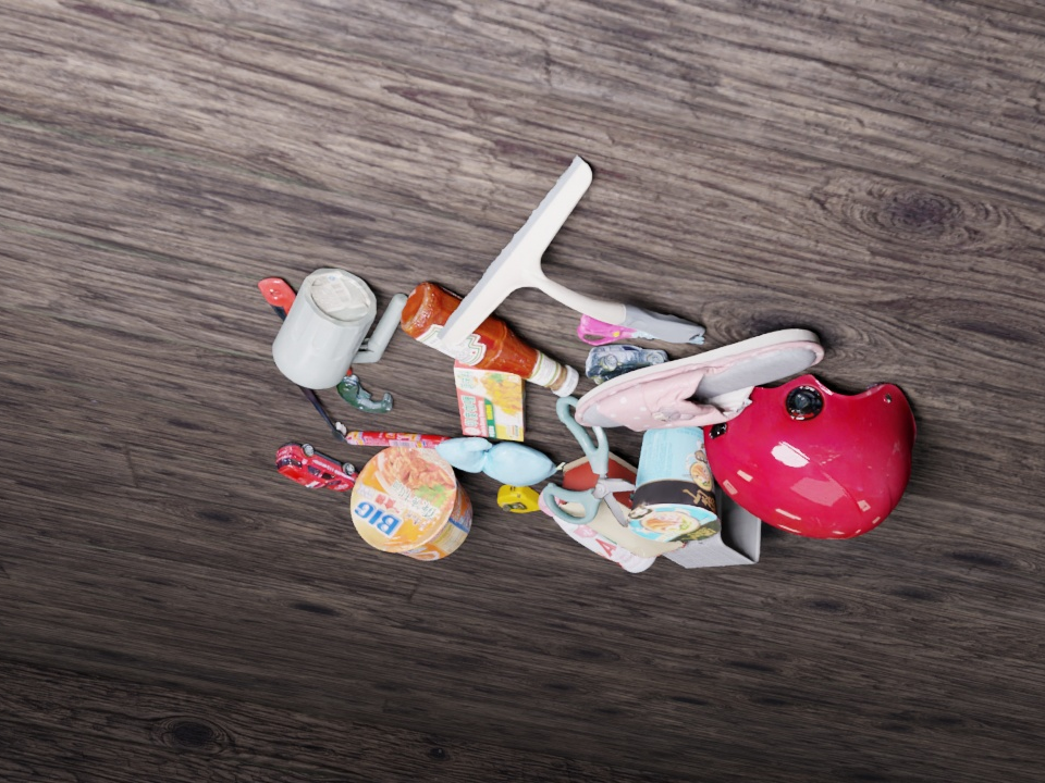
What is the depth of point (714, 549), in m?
1.298
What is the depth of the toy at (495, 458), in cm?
128.1
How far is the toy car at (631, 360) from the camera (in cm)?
106.7
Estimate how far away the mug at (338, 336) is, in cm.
104.2
